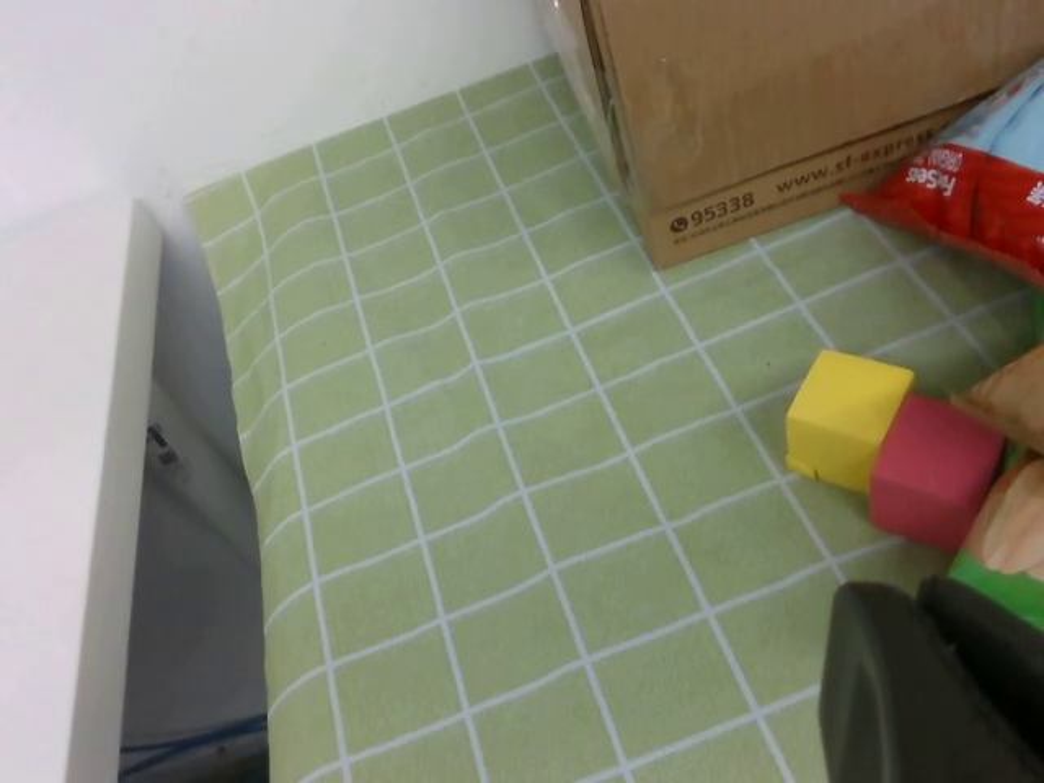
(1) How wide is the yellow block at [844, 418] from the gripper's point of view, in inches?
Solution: 1.4in.
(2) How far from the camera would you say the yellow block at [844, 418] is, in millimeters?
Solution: 361mm.
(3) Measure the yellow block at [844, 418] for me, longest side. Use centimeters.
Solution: 5.0cm.
